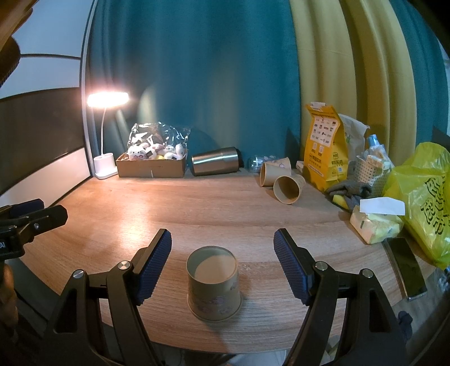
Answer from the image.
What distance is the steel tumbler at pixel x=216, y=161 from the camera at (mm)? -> About 562 millimeters
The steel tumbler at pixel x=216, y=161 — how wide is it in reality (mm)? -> About 81 millimeters
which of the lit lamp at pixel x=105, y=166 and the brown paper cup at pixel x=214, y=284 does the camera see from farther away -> The lit lamp
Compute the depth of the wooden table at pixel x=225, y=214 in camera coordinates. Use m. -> About 0.386 meters
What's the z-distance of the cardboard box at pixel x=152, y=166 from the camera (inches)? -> About 21.4 inches
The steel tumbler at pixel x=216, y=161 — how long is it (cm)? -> About 17.0 centimeters
